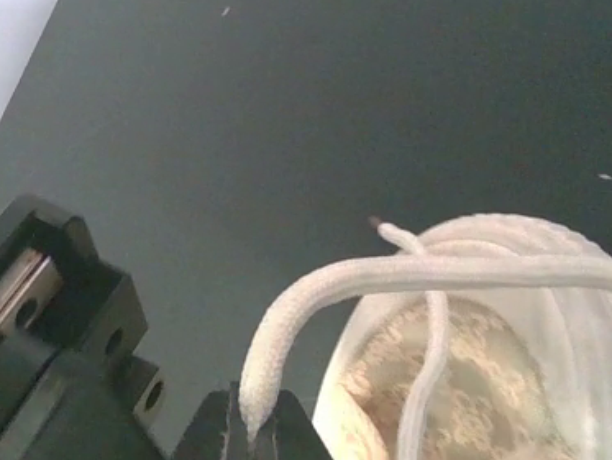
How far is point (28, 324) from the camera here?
0.116 m

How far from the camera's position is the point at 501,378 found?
184 millimetres

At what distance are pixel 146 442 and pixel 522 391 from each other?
0.115m

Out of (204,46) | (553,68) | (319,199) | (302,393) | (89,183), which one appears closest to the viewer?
(553,68)

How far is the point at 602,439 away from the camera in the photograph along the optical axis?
0.557 feet

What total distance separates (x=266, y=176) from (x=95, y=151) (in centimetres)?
18.0

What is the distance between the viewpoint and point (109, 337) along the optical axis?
0.133 meters

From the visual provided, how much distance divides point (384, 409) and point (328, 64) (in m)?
0.187

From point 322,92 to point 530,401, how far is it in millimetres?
193

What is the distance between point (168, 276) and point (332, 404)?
0.170 m

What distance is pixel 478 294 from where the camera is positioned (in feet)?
0.616

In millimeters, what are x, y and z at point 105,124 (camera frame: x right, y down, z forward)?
(-146, -77, 454)

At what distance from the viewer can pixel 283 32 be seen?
0.358 metres

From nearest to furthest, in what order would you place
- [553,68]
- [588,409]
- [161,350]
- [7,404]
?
[7,404] < [588,409] < [553,68] < [161,350]

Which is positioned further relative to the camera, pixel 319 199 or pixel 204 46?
pixel 204 46

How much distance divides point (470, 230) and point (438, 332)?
3.3 centimetres

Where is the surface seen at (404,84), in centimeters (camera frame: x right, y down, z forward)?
(4.4, -6.6, 29.3)

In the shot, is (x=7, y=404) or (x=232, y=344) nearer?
(x=7, y=404)

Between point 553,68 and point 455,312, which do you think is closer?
point 455,312

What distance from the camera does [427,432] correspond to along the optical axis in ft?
0.621

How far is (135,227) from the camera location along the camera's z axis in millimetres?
390

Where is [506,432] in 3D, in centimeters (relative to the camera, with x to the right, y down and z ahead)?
(5.2, 5.3, 17.8)

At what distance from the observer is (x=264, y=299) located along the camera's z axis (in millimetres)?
306
